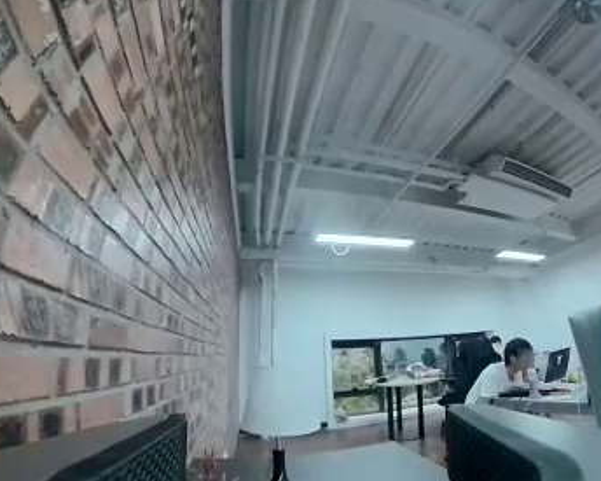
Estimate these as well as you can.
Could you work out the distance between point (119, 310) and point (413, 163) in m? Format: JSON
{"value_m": 2.52}
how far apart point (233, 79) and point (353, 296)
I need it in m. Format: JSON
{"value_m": 3.33}
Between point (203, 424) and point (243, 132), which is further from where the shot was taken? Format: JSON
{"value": "point (243, 132)"}
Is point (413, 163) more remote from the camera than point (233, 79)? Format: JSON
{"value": true}
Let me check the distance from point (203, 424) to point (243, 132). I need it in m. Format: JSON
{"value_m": 2.27}
